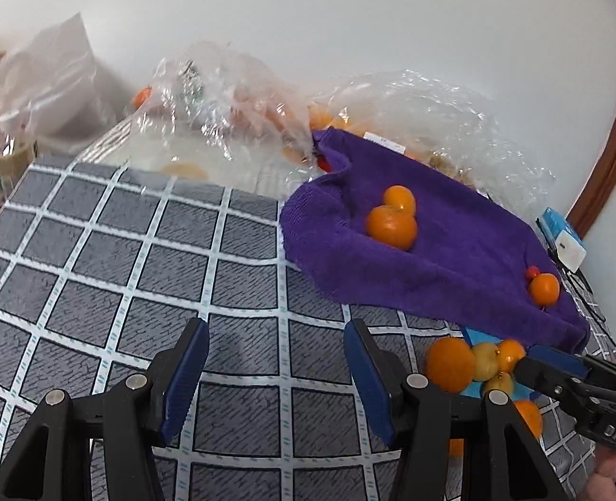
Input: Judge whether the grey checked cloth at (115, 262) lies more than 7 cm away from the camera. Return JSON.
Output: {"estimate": true}
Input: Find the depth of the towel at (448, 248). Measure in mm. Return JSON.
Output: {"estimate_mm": 270}
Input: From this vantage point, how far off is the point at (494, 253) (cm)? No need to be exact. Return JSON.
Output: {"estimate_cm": 30}
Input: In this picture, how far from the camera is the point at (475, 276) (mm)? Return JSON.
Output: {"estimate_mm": 250}
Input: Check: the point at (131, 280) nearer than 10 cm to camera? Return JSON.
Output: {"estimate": false}
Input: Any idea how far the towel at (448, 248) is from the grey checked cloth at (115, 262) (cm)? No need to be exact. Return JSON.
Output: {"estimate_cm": 28}
